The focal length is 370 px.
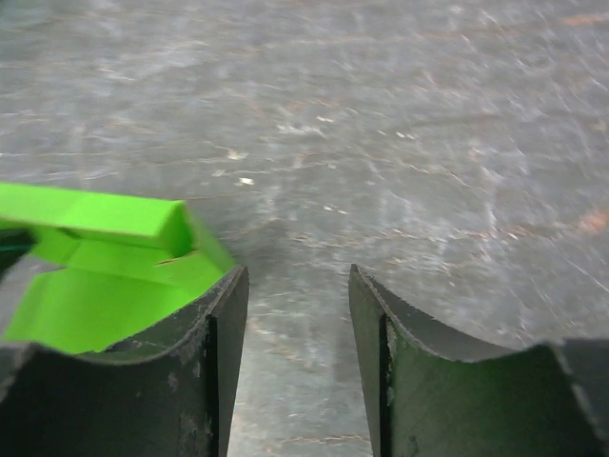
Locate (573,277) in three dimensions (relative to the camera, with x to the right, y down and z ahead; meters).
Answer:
(0.162, 0.029, 0.221)

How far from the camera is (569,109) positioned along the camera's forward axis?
0.851 ft

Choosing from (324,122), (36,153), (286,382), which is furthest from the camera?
(36,153)

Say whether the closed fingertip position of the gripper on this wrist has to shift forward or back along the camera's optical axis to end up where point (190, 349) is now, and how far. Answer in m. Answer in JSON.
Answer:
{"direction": "back", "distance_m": 0.072}

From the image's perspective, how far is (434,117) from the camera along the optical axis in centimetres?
27.0

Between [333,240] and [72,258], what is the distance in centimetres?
18.9

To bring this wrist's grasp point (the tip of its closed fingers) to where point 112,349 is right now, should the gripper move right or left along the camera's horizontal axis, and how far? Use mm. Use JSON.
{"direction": "left", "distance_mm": 35}

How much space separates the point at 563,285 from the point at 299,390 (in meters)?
0.170

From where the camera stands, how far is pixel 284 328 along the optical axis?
232mm

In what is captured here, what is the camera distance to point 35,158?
0.998 ft

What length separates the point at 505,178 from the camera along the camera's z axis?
0.813ft

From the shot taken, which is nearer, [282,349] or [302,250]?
[282,349]

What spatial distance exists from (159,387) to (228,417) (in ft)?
0.210

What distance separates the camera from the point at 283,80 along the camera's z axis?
0.299 meters

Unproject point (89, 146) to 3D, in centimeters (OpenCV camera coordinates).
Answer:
(-17.4, -6.8, 30.1)

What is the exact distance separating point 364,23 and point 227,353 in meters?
0.298

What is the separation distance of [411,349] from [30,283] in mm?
291

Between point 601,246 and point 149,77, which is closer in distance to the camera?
point 601,246

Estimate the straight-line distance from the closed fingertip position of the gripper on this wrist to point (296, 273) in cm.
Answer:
9.4

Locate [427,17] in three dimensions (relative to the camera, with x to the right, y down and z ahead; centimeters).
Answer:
(10.3, -17.4, 30.4)

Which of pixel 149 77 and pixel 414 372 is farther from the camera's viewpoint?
pixel 149 77

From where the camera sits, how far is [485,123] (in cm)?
26.4

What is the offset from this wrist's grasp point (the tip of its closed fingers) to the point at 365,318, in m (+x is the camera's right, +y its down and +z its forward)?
(0.022, 0.010, -0.032)

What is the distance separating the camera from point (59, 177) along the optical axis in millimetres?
295

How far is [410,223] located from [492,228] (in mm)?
51

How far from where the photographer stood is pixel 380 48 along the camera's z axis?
0.980 ft

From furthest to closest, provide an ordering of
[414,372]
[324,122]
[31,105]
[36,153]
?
[31,105]
[36,153]
[324,122]
[414,372]
